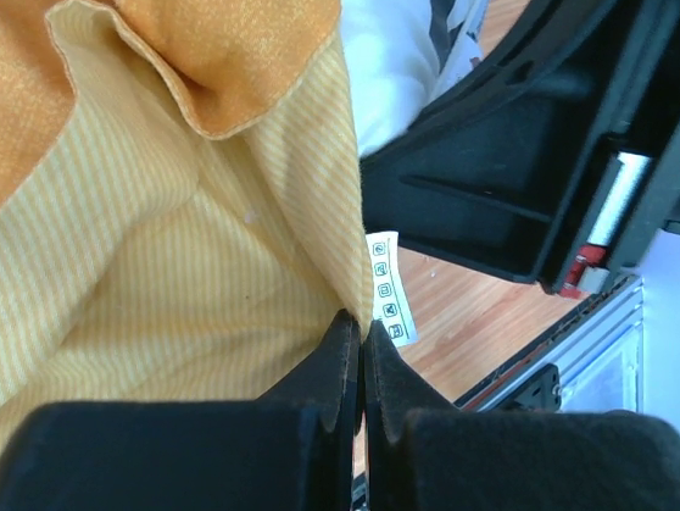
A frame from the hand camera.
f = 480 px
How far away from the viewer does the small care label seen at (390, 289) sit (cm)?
17.0

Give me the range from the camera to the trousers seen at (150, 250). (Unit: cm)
15.7

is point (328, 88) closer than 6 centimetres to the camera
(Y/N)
N

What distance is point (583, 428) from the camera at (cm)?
3.3

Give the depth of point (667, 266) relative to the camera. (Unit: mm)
624

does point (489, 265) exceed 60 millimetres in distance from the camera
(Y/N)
Y

